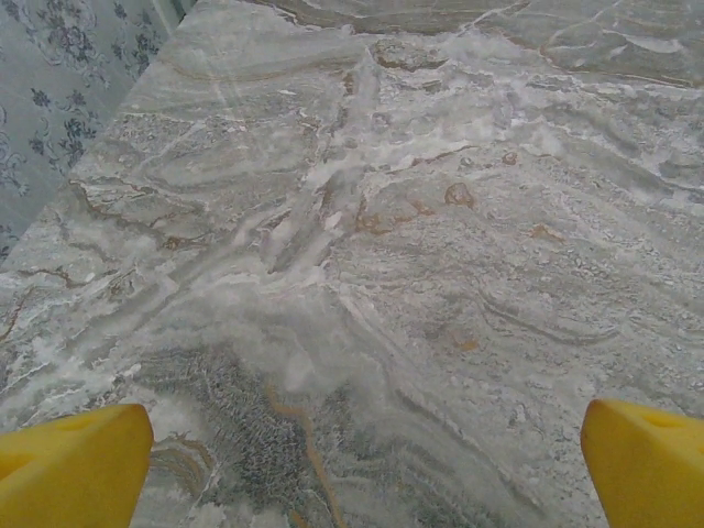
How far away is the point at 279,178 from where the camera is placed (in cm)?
23.0

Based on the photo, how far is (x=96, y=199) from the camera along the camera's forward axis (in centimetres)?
24.5

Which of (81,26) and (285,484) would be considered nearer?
(285,484)

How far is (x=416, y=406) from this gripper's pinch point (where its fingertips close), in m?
0.067

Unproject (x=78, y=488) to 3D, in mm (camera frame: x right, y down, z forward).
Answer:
(-47, 38, 72)

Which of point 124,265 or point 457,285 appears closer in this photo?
point 457,285

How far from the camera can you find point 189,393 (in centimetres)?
17.2

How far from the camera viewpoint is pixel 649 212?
183 millimetres

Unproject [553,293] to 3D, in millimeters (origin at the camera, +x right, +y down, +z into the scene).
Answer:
(78, 11, 170)

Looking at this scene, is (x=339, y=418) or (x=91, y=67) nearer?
(x=339, y=418)

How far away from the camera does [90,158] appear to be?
0.876 feet

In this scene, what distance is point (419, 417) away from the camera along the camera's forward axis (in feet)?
0.502

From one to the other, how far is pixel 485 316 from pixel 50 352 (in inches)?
7.57

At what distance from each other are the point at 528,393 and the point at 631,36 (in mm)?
226

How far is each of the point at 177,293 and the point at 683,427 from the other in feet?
0.619

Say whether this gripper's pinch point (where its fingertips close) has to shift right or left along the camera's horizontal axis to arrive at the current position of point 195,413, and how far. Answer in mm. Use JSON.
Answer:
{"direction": "left", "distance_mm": 64}

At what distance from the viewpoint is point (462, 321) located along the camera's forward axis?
0.558 feet

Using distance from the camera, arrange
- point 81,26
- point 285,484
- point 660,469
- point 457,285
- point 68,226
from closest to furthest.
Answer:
point 660,469, point 285,484, point 457,285, point 68,226, point 81,26

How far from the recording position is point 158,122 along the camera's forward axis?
0.277 meters

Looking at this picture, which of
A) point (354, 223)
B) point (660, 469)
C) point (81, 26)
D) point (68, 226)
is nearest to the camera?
point (660, 469)

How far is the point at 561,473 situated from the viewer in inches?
5.38

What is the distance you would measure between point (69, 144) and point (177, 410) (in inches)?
10.31

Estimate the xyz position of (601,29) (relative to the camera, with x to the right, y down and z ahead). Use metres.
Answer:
(0.147, -0.142, 0.257)

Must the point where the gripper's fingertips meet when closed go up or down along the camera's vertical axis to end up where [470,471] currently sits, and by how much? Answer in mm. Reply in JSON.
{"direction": "down", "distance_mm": 33}

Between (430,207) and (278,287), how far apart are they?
0.080 m

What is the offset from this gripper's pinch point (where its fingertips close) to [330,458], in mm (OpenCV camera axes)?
(-11, 33, 57)

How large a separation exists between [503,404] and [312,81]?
8.71 inches
